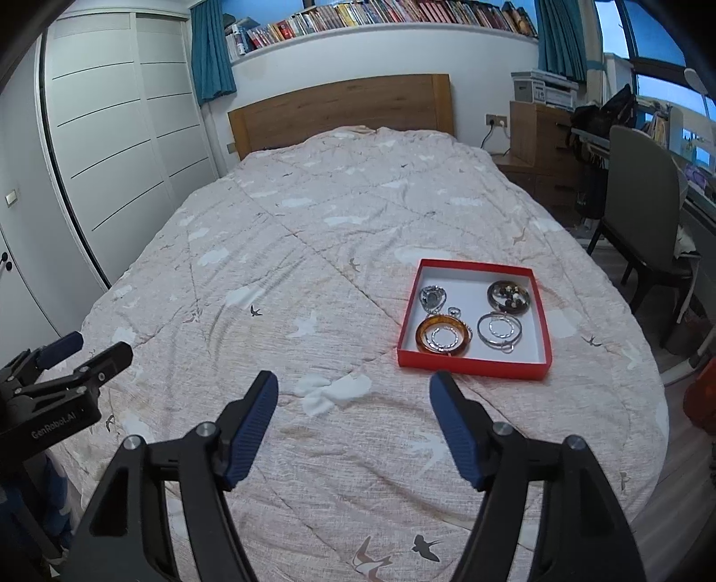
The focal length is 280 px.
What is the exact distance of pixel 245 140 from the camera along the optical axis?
1.685m

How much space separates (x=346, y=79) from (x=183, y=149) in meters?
1.227

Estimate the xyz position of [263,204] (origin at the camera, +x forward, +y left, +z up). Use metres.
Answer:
(0.933, 0.336, 0.359)

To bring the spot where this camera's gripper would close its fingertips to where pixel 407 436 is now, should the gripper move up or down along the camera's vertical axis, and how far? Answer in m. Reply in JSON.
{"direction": "down", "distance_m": 0.112}

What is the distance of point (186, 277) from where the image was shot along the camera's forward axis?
62.5cm

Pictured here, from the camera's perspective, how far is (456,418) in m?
0.083

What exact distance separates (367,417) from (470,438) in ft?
0.819

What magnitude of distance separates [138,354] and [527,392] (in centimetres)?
68.6

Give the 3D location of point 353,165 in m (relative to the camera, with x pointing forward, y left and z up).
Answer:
(1.125, 0.005, 0.606)

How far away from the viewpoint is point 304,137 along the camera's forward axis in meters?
1.658

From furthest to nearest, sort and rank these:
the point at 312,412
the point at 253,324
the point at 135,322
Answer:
1. the point at 135,322
2. the point at 253,324
3. the point at 312,412

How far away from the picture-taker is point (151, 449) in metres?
0.061

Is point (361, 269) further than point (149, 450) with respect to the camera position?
Yes

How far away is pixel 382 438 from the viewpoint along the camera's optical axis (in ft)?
0.907

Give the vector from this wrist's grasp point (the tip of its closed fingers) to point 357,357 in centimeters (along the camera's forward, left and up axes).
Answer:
(24.8, -0.4, -4.1)

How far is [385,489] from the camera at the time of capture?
0.774 feet

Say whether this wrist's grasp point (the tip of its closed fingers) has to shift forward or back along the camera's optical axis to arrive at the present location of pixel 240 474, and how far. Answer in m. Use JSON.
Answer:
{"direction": "back", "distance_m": 0.063}

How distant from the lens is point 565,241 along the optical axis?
0.473m

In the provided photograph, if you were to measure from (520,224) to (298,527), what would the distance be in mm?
700

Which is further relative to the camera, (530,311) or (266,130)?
(266,130)

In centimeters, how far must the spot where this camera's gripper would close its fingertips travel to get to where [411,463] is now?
18.7

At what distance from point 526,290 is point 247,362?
474 millimetres

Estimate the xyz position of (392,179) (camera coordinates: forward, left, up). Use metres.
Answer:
(0.942, -0.142, 0.453)

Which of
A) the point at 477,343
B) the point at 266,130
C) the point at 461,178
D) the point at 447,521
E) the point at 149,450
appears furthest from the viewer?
the point at 266,130

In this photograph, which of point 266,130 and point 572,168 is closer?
point 572,168

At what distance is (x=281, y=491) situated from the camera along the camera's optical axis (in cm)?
24.3

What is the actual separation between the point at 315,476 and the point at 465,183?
3.103ft
